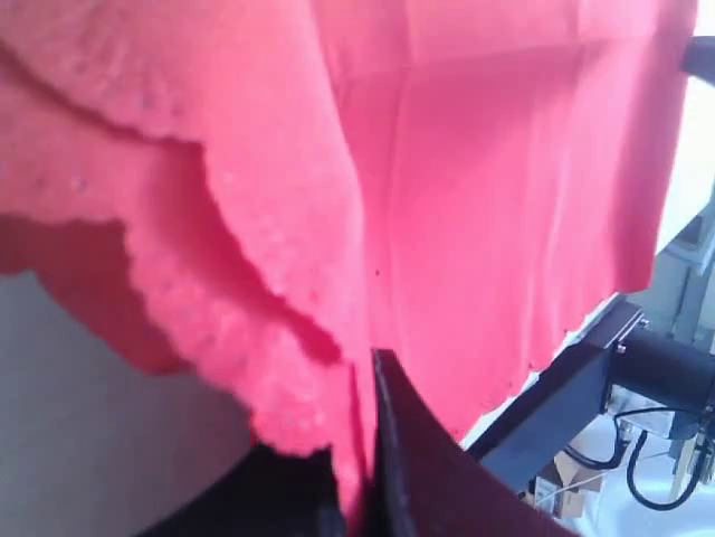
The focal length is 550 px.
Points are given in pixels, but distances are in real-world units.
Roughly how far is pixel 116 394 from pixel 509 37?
25.7 cm

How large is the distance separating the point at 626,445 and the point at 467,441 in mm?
321

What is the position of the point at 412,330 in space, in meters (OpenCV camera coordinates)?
(0.031, 0.047, 0.298)

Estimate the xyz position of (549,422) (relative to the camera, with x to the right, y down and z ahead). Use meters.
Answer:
(0.192, 0.177, 0.549)

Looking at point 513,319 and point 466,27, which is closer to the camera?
point 466,27

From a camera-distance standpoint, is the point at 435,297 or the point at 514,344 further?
the point at 514,344

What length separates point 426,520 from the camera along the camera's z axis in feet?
0.198

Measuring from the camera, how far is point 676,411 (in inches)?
21.30

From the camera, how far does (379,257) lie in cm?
26.1

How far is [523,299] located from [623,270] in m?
0.209

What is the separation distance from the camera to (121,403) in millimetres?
180

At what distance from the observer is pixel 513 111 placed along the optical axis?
323 mm

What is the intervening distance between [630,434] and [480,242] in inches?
15.88

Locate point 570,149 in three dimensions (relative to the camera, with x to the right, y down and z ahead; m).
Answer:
(0.155, -0.068, 0.399)

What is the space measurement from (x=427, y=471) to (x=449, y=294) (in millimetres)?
251

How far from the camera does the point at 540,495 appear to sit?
265.2 cm

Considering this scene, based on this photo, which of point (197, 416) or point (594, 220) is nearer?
point (197, 416)

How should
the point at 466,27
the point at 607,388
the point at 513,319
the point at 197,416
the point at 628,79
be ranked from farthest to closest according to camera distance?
the point at 607,388 > the point at 628,79 > the point at 513,319 > the point at 466,27 > the point at 197,416

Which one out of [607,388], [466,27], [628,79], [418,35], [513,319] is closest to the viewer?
[418,35]

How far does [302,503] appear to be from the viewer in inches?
2.51

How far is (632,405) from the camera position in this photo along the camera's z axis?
0.570 m

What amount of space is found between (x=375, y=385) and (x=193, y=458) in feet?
0.457

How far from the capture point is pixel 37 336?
0.155m
